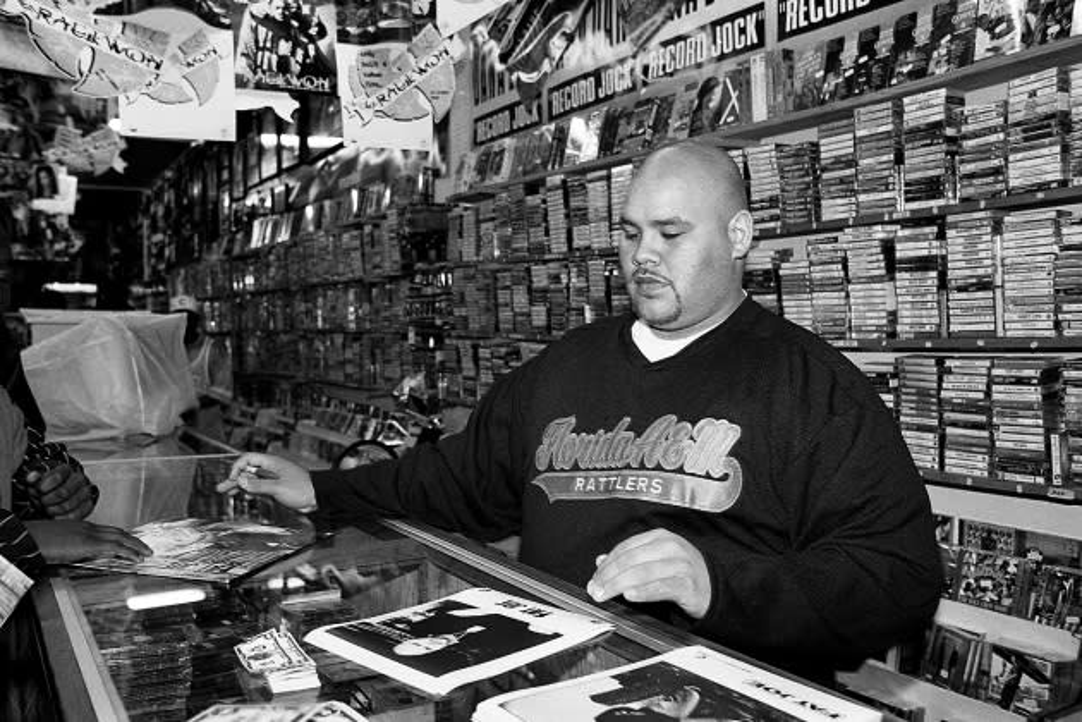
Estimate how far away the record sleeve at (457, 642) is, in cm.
123.2
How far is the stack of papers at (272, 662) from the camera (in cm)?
117.4
